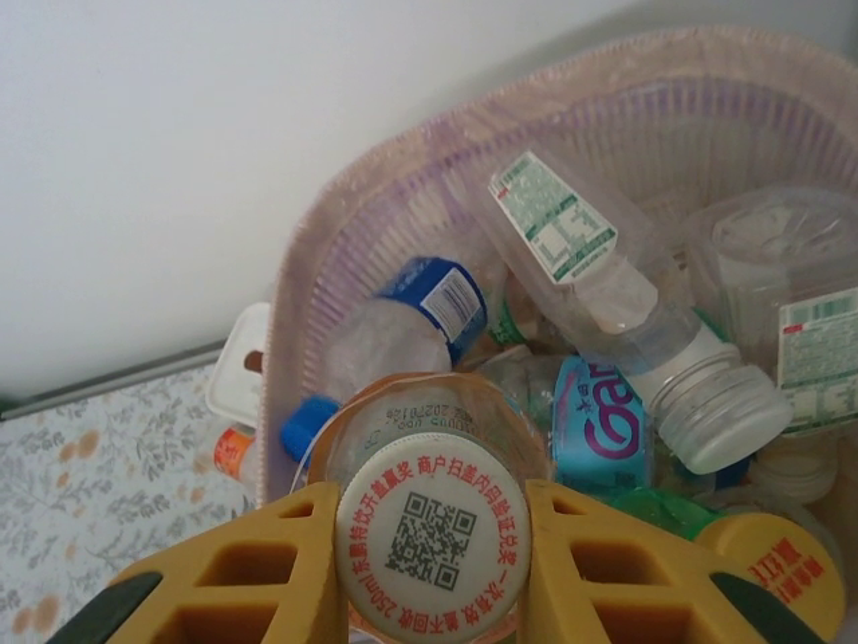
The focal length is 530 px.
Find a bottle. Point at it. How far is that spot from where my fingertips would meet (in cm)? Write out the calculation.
Where the fingertips would meet: pixel (433, 513), depth: about 9.4 cm
Bottle: pixel (587, 255), depth: about 20.8 cm
Ahead = object depth - fingertip depth = 20.8 - 9.4 = 11.4 cm
Right of the fingertips: about 6.1 cm
Down from the fingertips: about -6.0 cm
Total distance = sqrt(ahead^2 + right^2 + down^2) = sqrt(11.4^2 + 6.1^2 + (-6.0)^2) = 14.3 cm
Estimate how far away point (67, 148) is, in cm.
41.8
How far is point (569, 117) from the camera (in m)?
0.254
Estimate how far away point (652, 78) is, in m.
0.233
